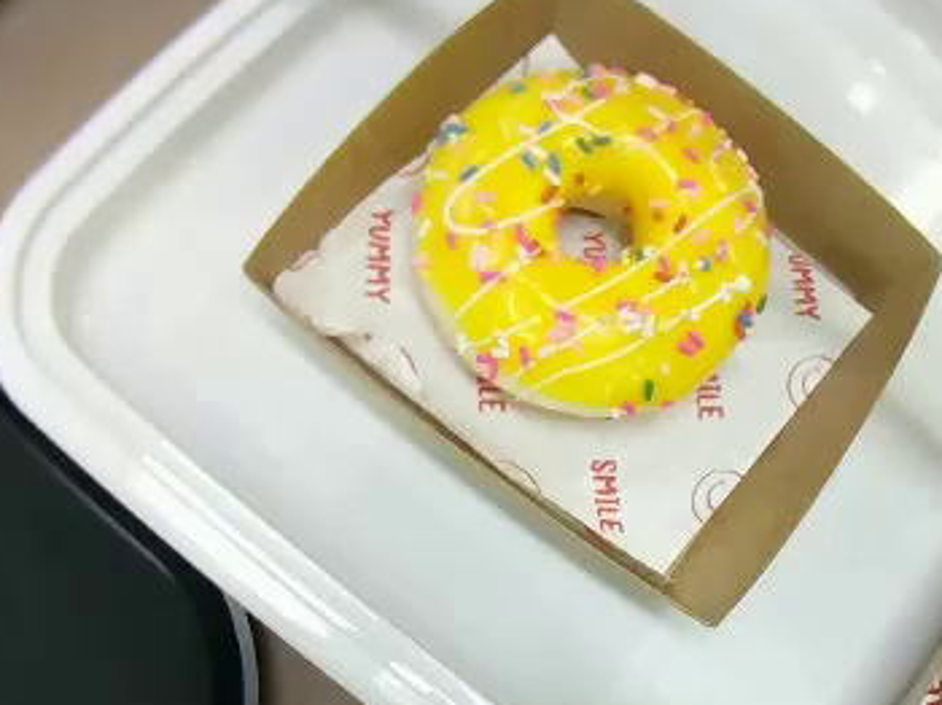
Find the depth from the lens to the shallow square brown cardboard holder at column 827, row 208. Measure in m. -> roughly 0.263 m
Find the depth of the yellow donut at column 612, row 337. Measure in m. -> roughly 0.229 m
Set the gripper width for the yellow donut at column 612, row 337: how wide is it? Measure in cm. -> roughly 8.8 cm
